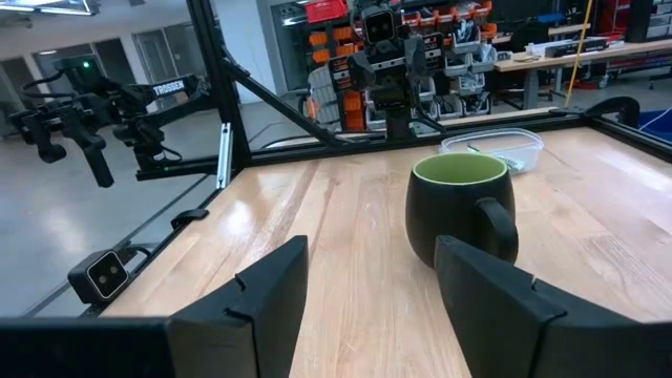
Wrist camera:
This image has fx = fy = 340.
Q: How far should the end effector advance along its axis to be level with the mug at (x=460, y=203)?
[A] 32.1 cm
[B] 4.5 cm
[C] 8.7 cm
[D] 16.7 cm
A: D
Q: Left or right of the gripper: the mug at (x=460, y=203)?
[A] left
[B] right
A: B
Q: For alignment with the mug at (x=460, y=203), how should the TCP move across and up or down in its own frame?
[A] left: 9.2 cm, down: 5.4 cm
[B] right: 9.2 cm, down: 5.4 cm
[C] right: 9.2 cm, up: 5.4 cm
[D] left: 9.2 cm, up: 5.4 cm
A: B
